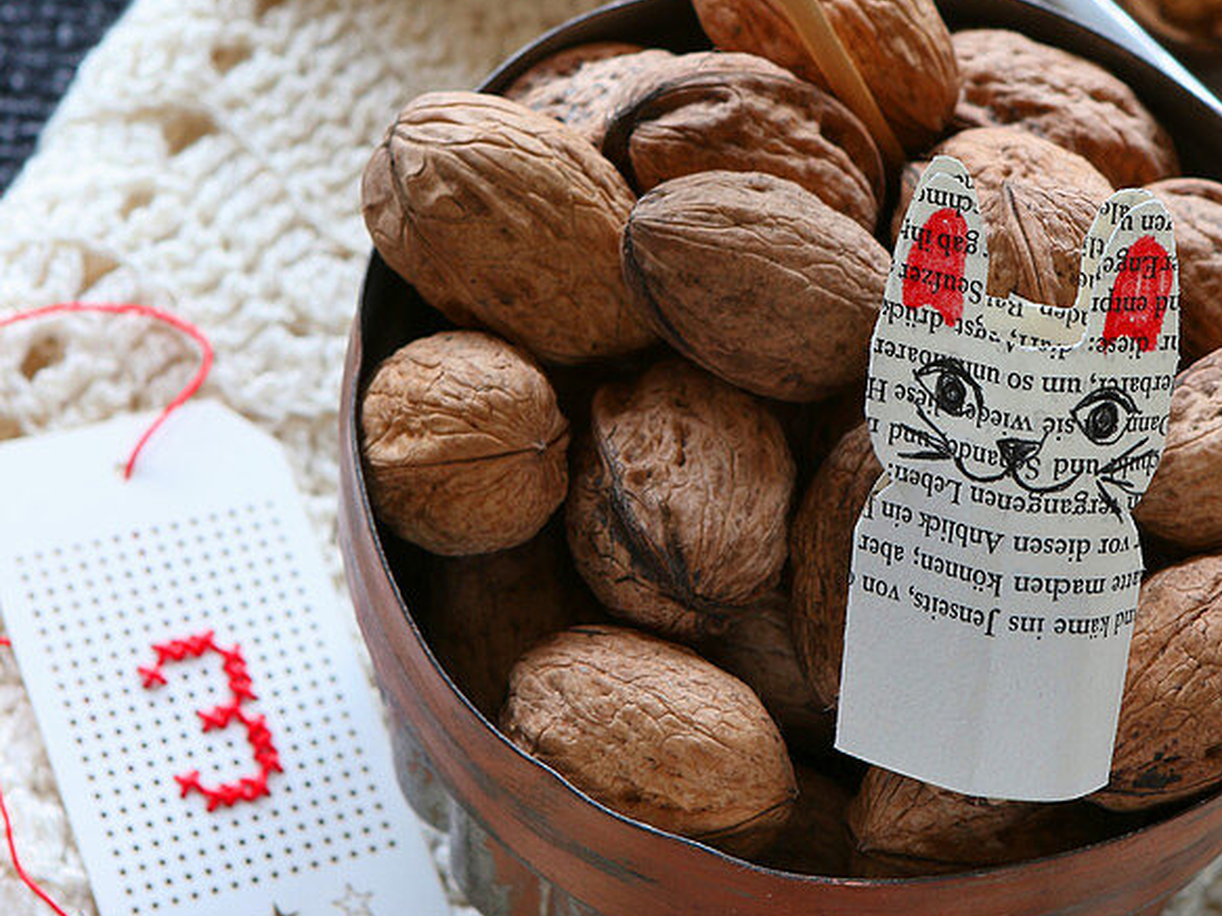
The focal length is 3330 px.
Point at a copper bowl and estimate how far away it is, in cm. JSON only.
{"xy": [766, 912], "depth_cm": 42.1}
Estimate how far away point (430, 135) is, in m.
0.442
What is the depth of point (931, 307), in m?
0.398
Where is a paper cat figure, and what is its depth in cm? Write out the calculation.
Pixel: (1005, 502)
Opposite edges: (971, 795), (1105, 202)
Apparent size = √((1105 − 971)² + (795 − 202)²) = 608 px
True size ≈ 7.4 cm
Depth = focal length × true size / apparent size = 3330 × 7.4 / 608 = 40.5 cm
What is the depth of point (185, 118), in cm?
58.3
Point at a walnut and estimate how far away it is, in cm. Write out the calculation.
Pixel: (506, 225)
Opposite edges: (393, 124), (642, 344)
Apparent size = √((642 − 393)² + (344 − 124)²) = 332 px
True size ≈ 4.4 cm
Depth = focal length × true size / apparent size = 3330 × 4.4 / 332 = 44.1 cm
